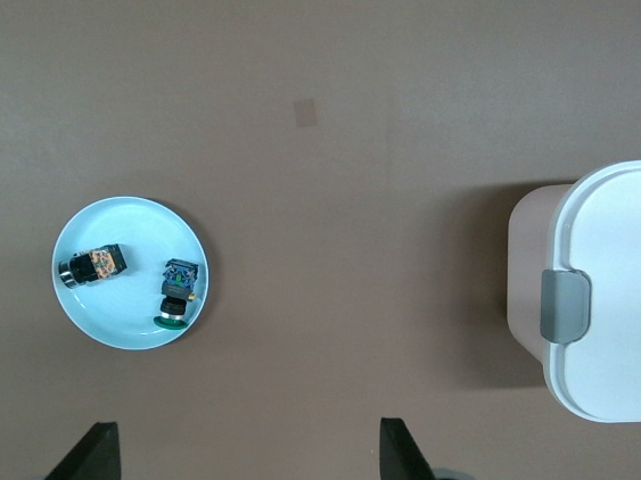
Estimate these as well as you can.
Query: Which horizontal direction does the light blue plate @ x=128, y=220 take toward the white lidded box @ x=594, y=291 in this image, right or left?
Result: right
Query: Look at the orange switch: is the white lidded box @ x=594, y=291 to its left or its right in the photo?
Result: right
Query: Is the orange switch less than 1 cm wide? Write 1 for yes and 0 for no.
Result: 0
